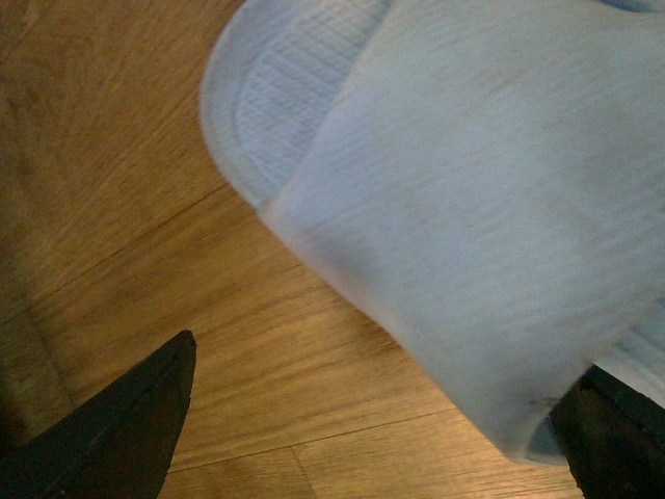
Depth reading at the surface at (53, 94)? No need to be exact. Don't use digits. One hundred eighty-two millimetres.
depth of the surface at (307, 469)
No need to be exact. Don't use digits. One hundred seventy-seven millimetres.
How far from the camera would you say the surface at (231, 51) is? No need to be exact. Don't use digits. One hundred twenty-eight millimetres.
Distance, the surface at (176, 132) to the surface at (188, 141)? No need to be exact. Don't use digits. Seven millimetres.
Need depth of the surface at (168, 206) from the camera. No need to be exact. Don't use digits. One hundred seventy-three millimetres.
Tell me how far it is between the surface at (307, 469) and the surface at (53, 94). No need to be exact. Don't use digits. One hundred ninety-nine millimetres.
